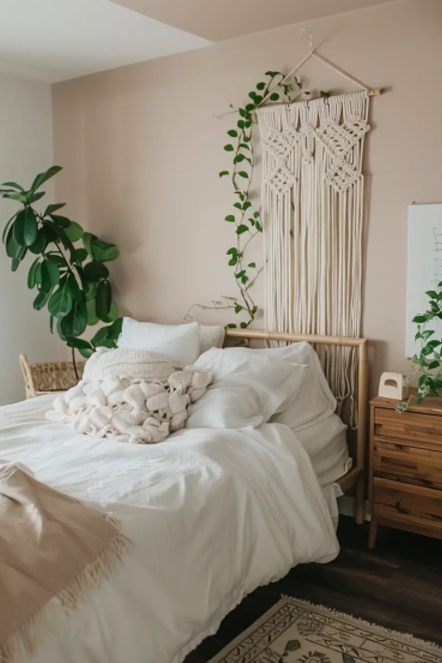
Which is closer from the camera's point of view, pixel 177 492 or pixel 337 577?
pixel 177 492

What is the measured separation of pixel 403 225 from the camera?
3216 millimetres

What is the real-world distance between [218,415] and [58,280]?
1.65 metres

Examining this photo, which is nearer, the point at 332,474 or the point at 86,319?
the point at 332,474

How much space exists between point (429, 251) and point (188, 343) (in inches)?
50.2

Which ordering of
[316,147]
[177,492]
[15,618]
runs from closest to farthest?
1. [15,618]
2. [177,492]
3. [316,147]

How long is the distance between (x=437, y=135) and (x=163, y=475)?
194 centimetres

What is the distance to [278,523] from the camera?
2519 millimetres

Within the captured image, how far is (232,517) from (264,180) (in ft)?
6.31

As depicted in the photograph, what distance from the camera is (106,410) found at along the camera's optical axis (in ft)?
9.46

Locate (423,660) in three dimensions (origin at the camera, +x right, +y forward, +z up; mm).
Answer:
(673, 2298, -1093)

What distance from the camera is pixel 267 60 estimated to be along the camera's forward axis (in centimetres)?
355

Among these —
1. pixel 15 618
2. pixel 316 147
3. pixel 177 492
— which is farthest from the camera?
pixel 316 147

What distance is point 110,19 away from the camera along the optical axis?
3424 millimetres

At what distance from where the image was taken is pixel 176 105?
13.0 feet

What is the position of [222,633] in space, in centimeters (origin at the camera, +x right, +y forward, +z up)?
(0, 248, -109)

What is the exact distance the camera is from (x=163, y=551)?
2.04m

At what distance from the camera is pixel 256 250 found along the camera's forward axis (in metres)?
3.72

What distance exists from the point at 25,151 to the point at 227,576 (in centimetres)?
327

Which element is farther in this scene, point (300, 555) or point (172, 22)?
point (172, 22)

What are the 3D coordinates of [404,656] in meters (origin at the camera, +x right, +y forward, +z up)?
(0.62, 2.32, -1.09)

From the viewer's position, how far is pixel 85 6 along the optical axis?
3.24 meters

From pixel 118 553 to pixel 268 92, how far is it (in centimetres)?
256
